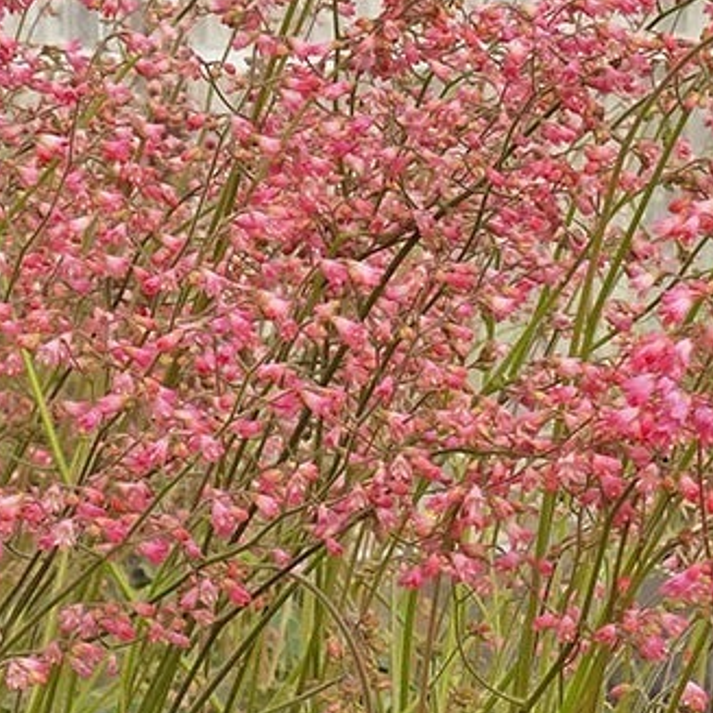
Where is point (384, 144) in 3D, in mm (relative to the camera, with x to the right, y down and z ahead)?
(19, -140, 1728)

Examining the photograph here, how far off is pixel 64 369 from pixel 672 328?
2.29ft

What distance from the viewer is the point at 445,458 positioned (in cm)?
203

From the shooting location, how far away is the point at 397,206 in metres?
1.62

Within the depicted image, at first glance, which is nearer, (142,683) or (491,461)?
(491,461)

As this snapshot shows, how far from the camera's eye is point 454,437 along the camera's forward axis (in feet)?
4.25

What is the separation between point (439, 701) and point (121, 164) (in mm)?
529

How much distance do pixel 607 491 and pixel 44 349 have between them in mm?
352

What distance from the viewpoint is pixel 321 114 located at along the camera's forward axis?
175 cm

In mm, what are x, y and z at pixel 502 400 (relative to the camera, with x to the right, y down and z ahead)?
(92, 28, 1639)

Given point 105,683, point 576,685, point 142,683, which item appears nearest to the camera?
point 576,685

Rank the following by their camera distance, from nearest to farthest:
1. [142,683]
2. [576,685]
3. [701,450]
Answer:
1. [701,450]
2. [576,685]
3. [142,683]

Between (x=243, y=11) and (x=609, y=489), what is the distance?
0.72m

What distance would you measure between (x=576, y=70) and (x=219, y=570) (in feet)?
1.36

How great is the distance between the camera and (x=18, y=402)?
6.74 ft

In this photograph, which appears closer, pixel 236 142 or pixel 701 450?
pixel 701 450

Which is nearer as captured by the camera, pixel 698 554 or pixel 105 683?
pixel 698 554

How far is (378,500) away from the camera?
1320 mm

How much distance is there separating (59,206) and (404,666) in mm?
419

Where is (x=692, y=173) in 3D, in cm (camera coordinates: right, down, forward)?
(21, -11, 160)

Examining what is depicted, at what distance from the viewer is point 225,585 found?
4.63ft

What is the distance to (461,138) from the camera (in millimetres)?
1709

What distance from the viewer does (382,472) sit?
132 cm
